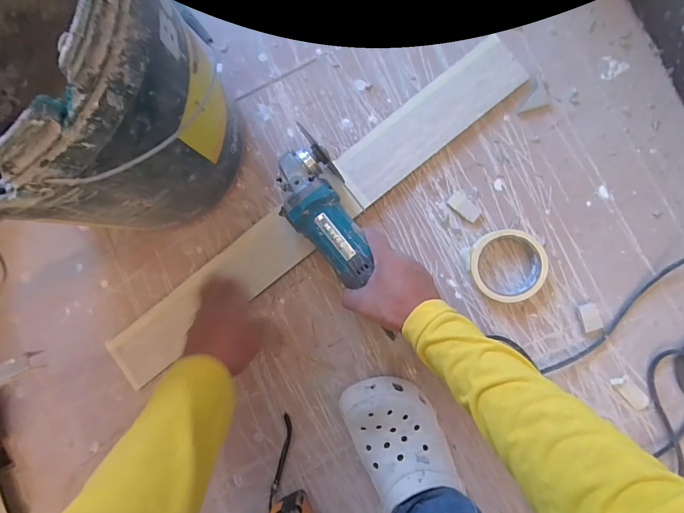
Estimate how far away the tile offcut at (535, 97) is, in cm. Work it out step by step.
Edges: (540, 79), (519, 115)
True size ≈ 5.7 cm
Size in the image = √((540 - 519)² + (115 - 79)²) = 42 px
Focal length ≈ 350 px
Distance = focal length · true size / size in the image = 350 · 5.7 / 42 = 47.5 cm
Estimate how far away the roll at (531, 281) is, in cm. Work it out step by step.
Edges: (467, 265), (548, 265)
True size ≈ 10.9 cm
Size in the image = 548 - 467 = 81 px
Distance = focal length · true size / size in the image = 350 · 10.9 / 81 = 47.1 cm
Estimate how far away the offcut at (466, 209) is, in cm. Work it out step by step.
Edges: (451, 194), (476, 219)
True size ≈ 4.9 cm
Size in the image = √((476 - 451)² + (219 - 194)²) = 35 px
Distance = focal length · true size / size in the image = 350 · 4.9 / 35 = 49.0 cm
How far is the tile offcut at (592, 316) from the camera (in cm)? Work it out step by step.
Edges: (585, 303), (595, 332)
True size ≈ 4.1 cm
Size in the image = √((595 - 585)² + (332 - 303)²) = 31 px
Distance = focal length · true size / size in the image = 350 · 4.1 / 31 = 46.3 cm
